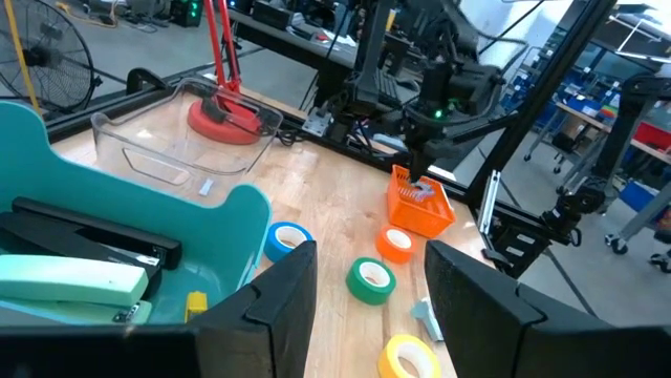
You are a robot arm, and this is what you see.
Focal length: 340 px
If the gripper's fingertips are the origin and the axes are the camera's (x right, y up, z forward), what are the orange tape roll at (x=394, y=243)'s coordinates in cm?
(7.7, -5.9, 41.5)

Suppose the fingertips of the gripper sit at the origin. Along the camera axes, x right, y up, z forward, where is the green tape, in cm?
(3.3, -9.3, 32.7)

